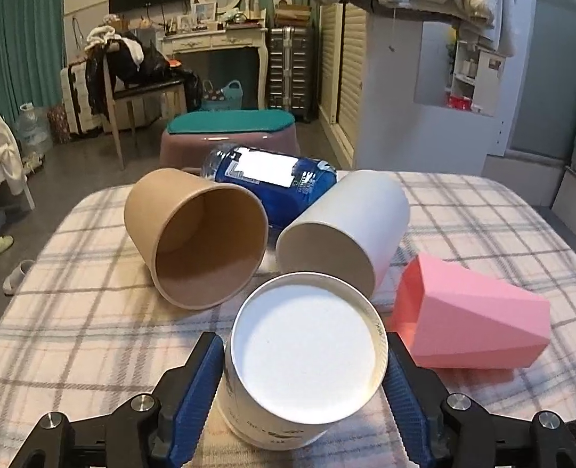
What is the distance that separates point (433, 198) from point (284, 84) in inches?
80.40

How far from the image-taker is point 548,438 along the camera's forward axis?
0.047 meters

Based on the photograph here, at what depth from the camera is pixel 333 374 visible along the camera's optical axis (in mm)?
94

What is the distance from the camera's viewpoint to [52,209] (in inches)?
53.92

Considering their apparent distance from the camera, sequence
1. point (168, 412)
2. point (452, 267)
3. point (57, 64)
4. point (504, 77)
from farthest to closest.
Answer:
1. point (57, 64)
2. point (504, 77)
3. point (452, 267)
4. point (168, 412)

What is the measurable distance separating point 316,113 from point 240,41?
0.790 m

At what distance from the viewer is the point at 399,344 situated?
9.9cm

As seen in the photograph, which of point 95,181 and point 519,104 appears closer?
point 519,104

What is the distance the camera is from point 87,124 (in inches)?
88.10

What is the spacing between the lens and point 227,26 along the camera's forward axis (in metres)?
1.890

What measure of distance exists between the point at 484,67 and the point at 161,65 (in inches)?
63.93

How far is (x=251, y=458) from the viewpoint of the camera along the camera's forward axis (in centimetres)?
13.8

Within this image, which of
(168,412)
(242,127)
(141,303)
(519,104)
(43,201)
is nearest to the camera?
(168,412)

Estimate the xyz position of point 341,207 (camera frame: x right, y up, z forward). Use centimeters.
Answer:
(3.3, 1.7, 20.3)

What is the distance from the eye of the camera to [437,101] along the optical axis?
121.6cm

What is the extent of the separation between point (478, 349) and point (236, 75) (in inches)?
97.90

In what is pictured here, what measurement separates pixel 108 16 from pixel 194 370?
284.7 cm

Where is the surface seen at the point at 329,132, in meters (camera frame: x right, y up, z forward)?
(0.255, 0.633, 1.972)

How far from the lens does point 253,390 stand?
88mm

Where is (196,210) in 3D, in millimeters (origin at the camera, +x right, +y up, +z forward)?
(-78, 20, 275)

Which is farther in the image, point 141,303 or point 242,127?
point 242,127

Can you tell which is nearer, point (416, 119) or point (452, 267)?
point (452, 267)

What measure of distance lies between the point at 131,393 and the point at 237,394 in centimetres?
11.4
